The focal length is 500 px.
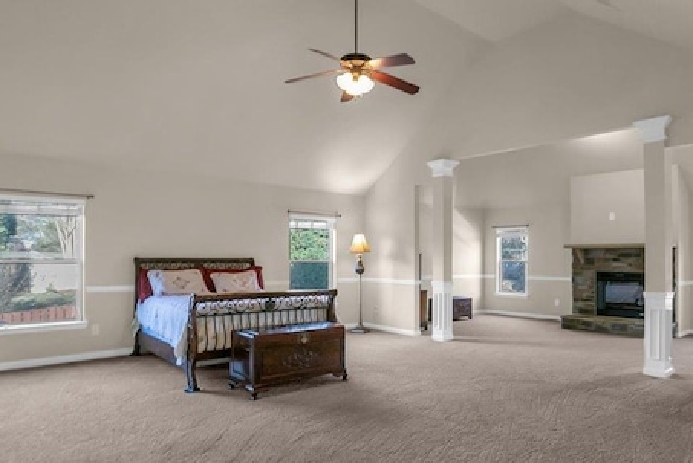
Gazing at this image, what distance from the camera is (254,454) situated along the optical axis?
305 cm

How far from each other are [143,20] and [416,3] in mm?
2781

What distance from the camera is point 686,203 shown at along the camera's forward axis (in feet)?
23.9

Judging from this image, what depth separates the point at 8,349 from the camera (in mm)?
5553

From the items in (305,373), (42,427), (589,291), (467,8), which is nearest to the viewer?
(42,427)

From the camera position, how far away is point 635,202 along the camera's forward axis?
791 centimetres

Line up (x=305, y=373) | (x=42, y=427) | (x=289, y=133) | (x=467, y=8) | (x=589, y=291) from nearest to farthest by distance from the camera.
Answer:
(x=42, y=427)
(x=305, y=373)
(x=467, y=8)
(x=289, y=133)
(x=589, y=291)

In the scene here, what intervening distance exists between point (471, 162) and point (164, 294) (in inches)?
231

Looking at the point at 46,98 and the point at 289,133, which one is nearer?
the point at 46,98

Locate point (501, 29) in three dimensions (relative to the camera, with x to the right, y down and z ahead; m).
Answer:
(1.89, -2.44, 5.97)

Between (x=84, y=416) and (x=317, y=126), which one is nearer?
(x=84, y=416)

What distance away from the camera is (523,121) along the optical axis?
6001 millimetres

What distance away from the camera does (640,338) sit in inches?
281

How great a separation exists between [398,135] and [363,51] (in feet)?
5.90

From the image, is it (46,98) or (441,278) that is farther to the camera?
(441,278)

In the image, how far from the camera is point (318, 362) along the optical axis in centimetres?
470

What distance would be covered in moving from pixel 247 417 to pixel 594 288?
690 centimetres

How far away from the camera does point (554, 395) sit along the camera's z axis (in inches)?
164

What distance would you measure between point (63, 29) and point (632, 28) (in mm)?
5215

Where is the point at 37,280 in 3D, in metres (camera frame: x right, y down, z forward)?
(-3.45, 0.56, 5.88)

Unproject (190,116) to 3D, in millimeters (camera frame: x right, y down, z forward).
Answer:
(-1761, -1305, 5916)

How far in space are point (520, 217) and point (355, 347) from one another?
5336 millimetres

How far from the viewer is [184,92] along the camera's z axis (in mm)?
5579
